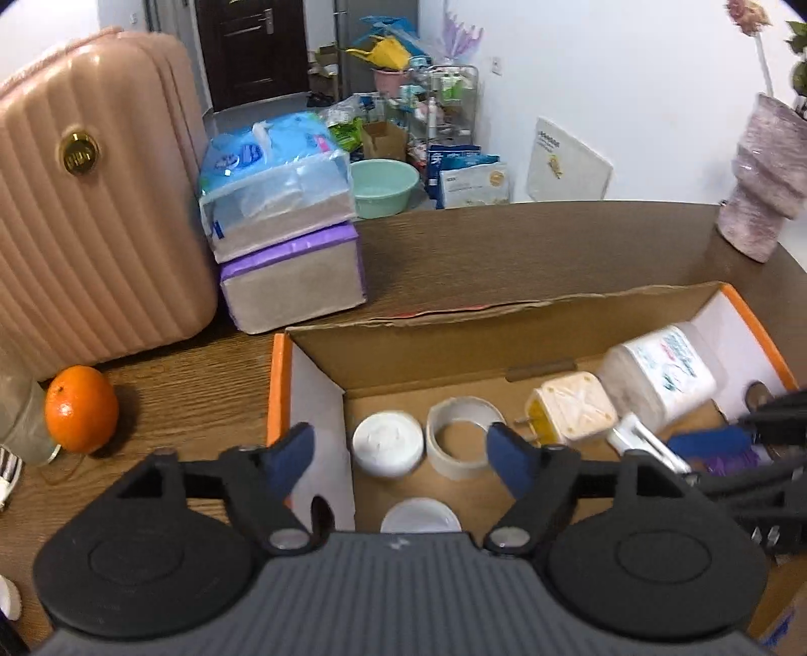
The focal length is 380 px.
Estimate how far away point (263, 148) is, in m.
0.213
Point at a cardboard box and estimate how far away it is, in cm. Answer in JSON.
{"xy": [385, 140], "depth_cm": 184.2}
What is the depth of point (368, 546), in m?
0.058
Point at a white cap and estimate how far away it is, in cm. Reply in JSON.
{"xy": [388, 442], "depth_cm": 21.0}
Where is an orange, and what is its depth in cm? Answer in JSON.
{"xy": [88, 408], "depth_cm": 18.5}
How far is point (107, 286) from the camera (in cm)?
19.2
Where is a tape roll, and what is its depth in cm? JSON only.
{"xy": [463, 408], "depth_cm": 21.4}
